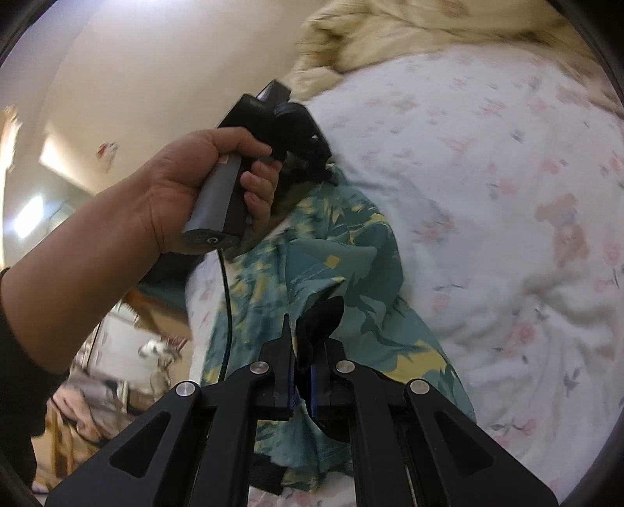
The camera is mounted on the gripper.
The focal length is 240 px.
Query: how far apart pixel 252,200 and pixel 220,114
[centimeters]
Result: 154.6 centimeters
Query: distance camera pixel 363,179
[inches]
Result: 13.7 inches
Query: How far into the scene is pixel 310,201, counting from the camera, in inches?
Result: 15.4 inches
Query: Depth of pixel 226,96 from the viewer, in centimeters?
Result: 126.0 centimeters
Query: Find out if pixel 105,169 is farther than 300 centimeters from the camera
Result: No
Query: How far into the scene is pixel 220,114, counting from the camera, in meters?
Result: 1.320 meters
